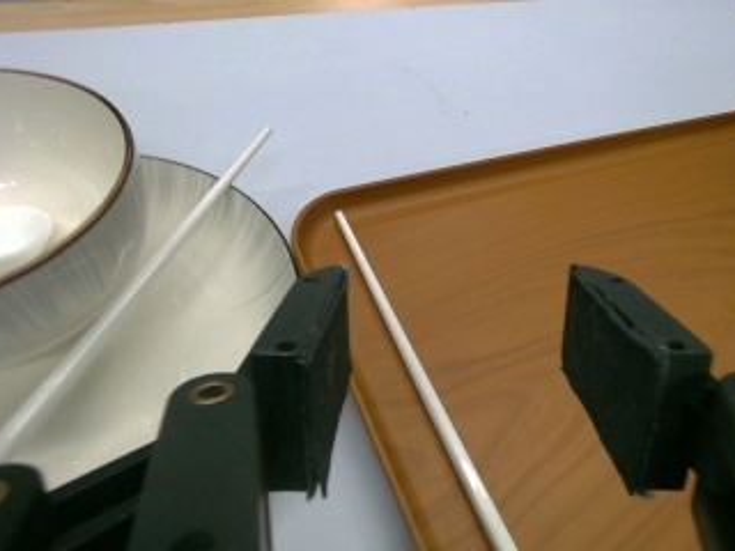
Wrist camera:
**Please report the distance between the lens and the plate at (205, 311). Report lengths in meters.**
0.209 meters

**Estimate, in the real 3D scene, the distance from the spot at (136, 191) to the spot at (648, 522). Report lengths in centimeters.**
21.0 centimeters

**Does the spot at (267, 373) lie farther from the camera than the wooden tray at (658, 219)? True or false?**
False

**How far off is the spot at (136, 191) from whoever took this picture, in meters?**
0.171 meters

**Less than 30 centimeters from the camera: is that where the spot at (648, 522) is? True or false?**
True

